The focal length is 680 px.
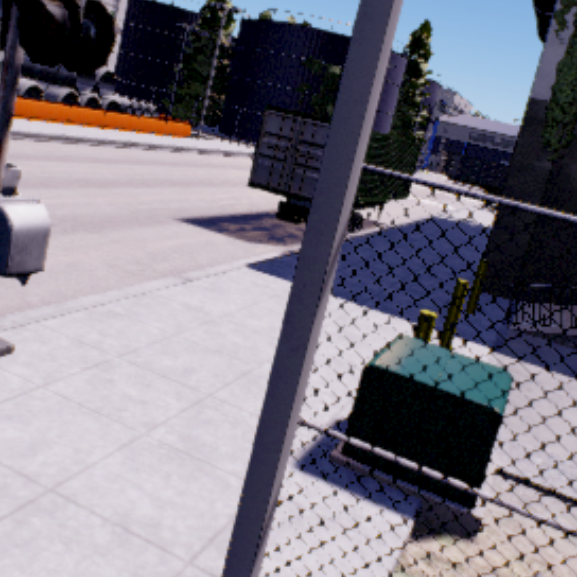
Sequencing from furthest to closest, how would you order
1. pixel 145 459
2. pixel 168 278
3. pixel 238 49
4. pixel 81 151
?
pixel 238 49 → pixel 81 151 → pixel 168 278 → pixel 145 459

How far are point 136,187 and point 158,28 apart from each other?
186 feet

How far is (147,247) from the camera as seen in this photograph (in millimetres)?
14727

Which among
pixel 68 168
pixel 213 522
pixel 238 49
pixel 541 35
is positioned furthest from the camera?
pixel 238 49

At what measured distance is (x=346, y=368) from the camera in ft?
31.3

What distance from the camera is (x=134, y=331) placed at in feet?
29.3

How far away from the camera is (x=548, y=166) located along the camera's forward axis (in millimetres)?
16289

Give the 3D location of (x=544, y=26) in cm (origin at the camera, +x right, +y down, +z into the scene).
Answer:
(913, -944, 2360)

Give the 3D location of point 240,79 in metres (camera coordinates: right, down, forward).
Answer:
(-5.04, -21.94, 68.90)

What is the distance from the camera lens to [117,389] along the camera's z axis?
723 cm

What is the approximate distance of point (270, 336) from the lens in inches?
396

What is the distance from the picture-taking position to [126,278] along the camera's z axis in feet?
39.6

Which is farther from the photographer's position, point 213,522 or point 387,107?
point 387,107

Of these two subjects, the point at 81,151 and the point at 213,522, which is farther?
the point at 81,151

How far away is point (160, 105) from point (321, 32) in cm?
1833

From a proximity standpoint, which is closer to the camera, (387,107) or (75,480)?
(75,480)

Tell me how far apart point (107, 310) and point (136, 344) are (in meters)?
1.18

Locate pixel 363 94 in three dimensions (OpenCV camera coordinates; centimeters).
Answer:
(39, -102, 347)

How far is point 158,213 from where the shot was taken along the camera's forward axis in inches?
743

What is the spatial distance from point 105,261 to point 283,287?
3406mm

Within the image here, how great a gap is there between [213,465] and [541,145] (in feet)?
43.1

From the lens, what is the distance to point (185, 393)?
296 inches

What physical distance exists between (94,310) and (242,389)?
265cm
